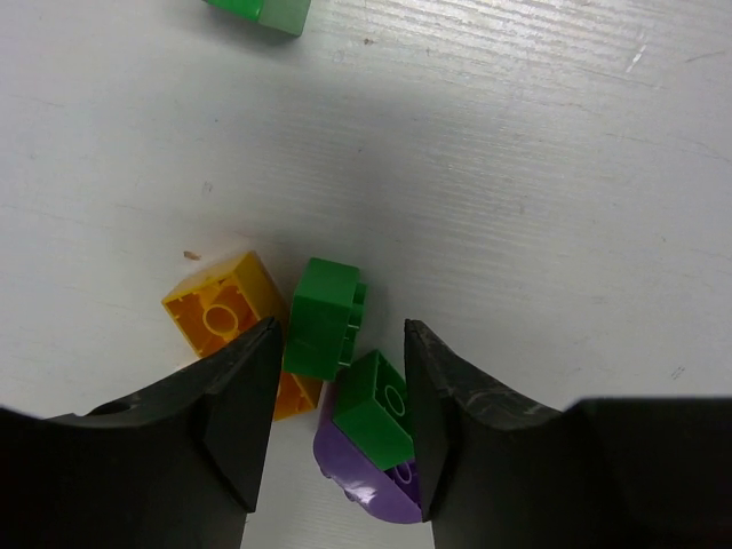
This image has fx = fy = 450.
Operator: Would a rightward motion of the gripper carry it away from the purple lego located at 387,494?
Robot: No.
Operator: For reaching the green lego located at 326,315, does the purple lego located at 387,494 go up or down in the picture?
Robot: Up.
